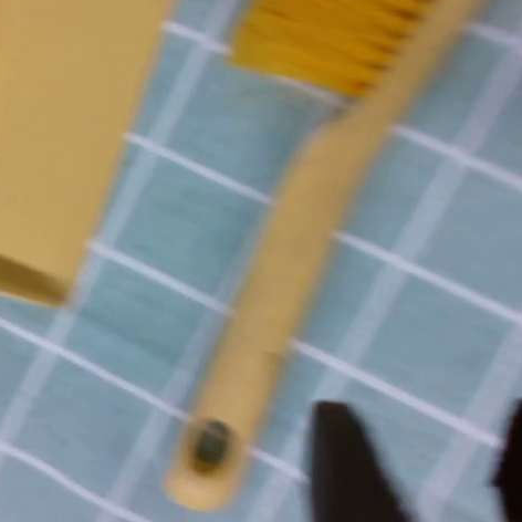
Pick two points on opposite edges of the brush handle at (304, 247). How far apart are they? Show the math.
True span ≈ 16.6 cm
Edges: (177, 500), (407, 43)
Apparent span = sqrt((407 - 177)^2 + (500 - 43)^2) = 512 px
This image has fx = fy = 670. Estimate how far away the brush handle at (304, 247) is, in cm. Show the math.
Depth = focal length * true span / apparent span = 670 * 16.6 / 512 = 21.7 cm
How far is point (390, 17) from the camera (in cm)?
21.8
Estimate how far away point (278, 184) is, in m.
0.237
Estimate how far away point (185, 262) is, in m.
0.241
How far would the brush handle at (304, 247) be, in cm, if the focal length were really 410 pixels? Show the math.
Depth = focal length * true span / apparent span = 410 * 16.6 / 512 = 13.3 cm
